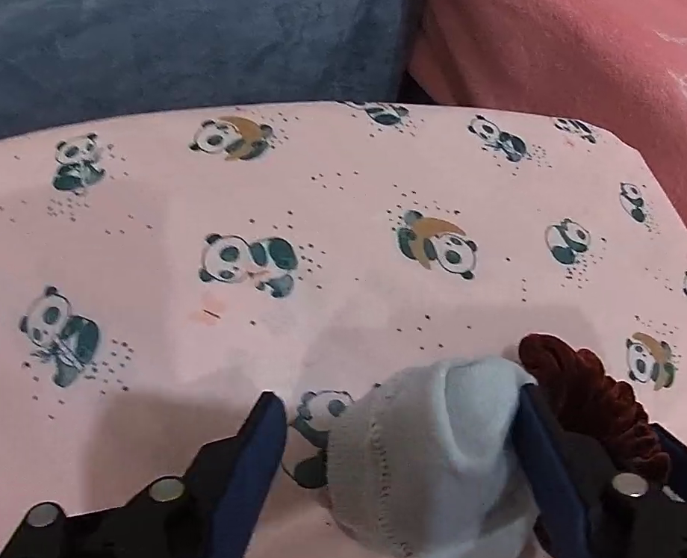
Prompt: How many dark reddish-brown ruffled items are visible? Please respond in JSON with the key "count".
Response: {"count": 1}

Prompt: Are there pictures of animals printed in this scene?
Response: Yes, there are.

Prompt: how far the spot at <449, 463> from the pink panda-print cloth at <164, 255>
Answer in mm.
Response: 120

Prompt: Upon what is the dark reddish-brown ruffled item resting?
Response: The pink printed surface

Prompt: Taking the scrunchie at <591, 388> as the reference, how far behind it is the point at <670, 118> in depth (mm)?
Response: 136

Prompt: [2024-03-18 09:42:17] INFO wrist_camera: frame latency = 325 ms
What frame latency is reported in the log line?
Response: 325 ms

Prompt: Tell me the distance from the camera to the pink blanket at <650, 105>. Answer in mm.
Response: 280

